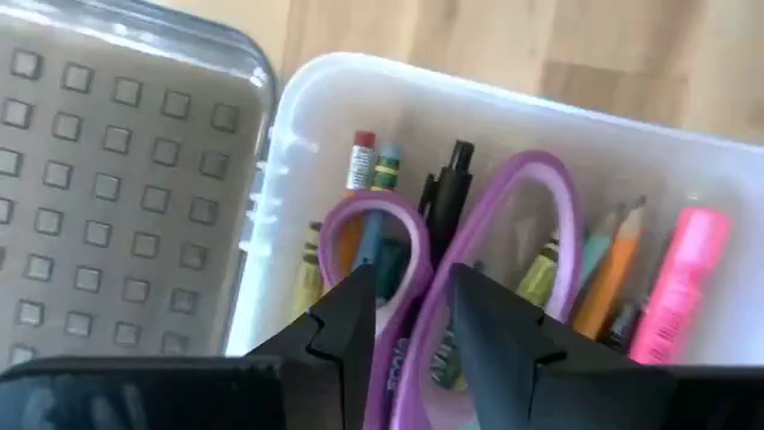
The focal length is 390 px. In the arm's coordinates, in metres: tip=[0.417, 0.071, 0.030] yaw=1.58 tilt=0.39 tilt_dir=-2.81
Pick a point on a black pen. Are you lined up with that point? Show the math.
Black pen: pixel (448, 179)
Going straight down, the gripper lands at: (420, 284)
Gap right in the image ≈ 0.008 m
Gap up in the image ≈ 0.031 m
Image right, in the arm's axes = (cos(yaw), sin(yaw)) = (cos(1.58), sin(1.58)) = (-0.009, 1.000)
Image up, in the arm's axes = (-sin(yaw), cos(yaw)) = (-1.000, -0.009)
Move = gap right * image right + gap up * image up = 0.008 * (-0.009, 1.000) + 0.031 * (-1.000, -0.009) = (-0.031, 0.008) m
New position = tip + move = (0.417, 0.071) + (-0.031, 0.008) = (0.386, 0.079) m
Distance to move = sqrt((-0.031)^2 + 0.008^2) = 0.032 m
Lined up (within 0.02 m)? 0.032 >= 0.02, so no
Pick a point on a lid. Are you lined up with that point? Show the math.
Lid: pixel (119, 179)
Going straight down, the gripper lands at: (420, 284)
Gap right in the image ≈ -0.114 m
Gap up in the image ≈ 0.035 m
Image right, in the arm's axes = (cos(yaw), sin(yaw)) = (cos(1.58), sin(1.58)) = (-0.009, 1.000)
Image up, in the arm's axes = (-sin(yaw), cos(yaw)) = (-1.000, -0.009)
Move = gap right * image right + gap up * image up = -0.114 * (-0.009, 1.000) + 0.035 * (-1.000, -0.009) = (-0.034, -0.114) m
New position = tip + move = (0.417, 0.071) + (-0.034, -0.114) = (0.383, -0.043) m
Distance to move = sqrt((-0.034)^2 + (-0.114)^2) = 0.119 m
Lined up (within 0.02 m)? 0.119 >= 0.02, so no
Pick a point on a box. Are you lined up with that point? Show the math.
Box: pixel (358, 78)
Going straight down, the gripper lands at: (420, 284)
Gap right in the image ≈ -0.021 m
Gap up in the image ≈ 0.068 m
Image right, in the arm's axes = (cos(yaw), sin(yaw)) = (cos(1.58), sin(1.58)) = (-0.009, 1.000)
Image up, in the arm's axes = (-sin(yaw), cos(yaw)) = (-1.000, -0.009)
Move = gap right * image right + gap up * image up = -0.021 * (-0.009, 1.000) + 0.068 * (-1.000, -0.009) = (-0.068, -0.022) m
New position = tip + move = (0.417, 0.071) + (-0.068, -0.022) = (0.349, 0.049) m
Distance to move = sqrt((-0.068)^2 + (-0.022)^2) = 0.071 m
Lined up (within 0.02 m)? 0.071 >= 0.02, so no
